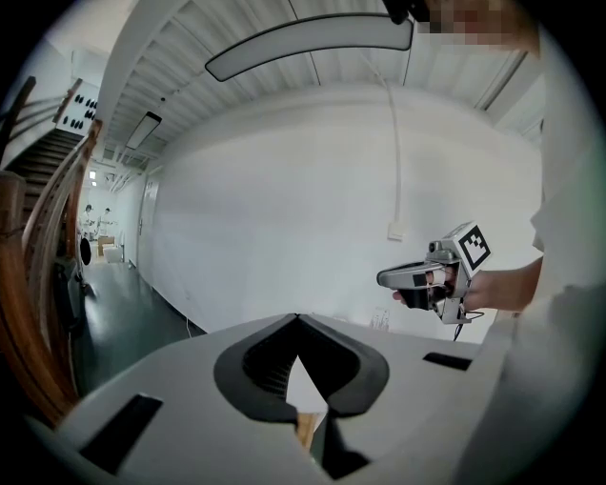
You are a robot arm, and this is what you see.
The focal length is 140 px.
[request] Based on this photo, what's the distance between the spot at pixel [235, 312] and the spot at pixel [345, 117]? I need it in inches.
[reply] ~69.9 inches
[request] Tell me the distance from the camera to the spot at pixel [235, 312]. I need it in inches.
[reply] ~42.9 inches
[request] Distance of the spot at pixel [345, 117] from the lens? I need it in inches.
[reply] ~33.4 inches
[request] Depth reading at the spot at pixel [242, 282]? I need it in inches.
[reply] ~42.1 inches
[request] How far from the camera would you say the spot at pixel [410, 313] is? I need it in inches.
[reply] ~28.2 inches
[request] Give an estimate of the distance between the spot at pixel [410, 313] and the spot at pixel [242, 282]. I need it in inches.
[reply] ~47.2 inches
